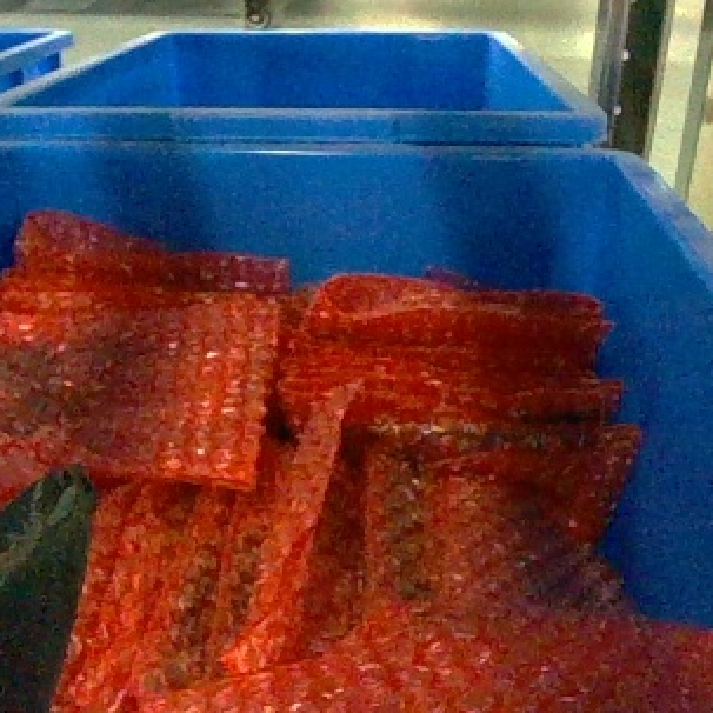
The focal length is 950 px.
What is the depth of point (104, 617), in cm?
28.0
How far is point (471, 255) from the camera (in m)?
0.512
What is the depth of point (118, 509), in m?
0.325
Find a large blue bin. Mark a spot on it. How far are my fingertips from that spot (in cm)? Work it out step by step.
Where the fingertips would meet: at (469, 507), depth ≈ 10.1 cm
Large blue bin: at (328, 85), depth ≈ 94.3 cm
Ahead = object depth - fingertip depth = 94.3 - 10.1 = 84.2 cm
Right of the fingertips ≈ -6.5 cm
Down from the fingertips ≈ -22.9 cm
Straight-line distance = √(ahead² + right² + down²) = √(84.2² + (-6.5)² + (-22.9)²) = 87.5 cm
